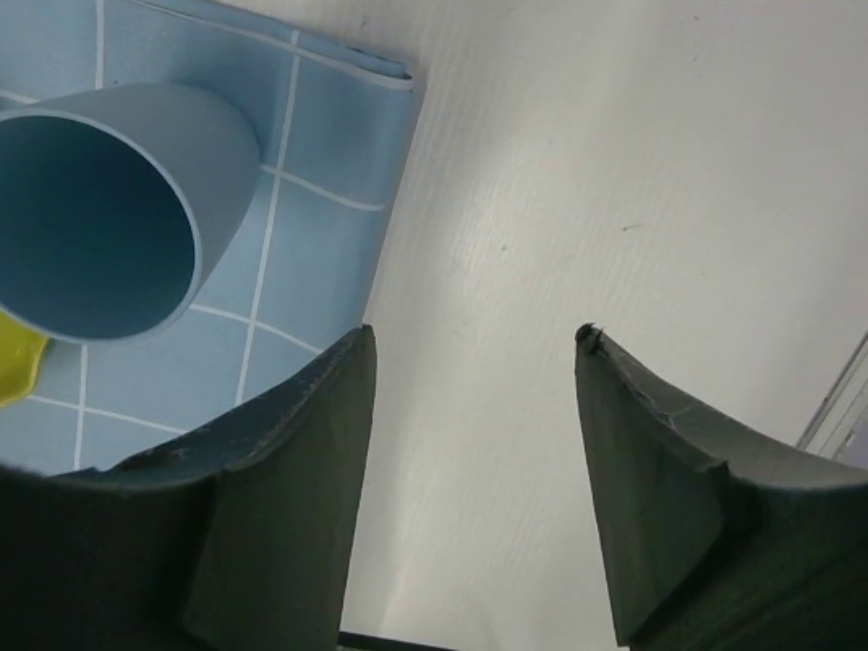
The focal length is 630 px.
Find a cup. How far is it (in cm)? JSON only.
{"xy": [110, 196], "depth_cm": 24.8}
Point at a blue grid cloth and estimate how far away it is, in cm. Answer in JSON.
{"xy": [55, 26], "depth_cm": 26.1}
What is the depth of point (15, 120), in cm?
18.0
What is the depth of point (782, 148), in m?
0.29
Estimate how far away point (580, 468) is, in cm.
37.1
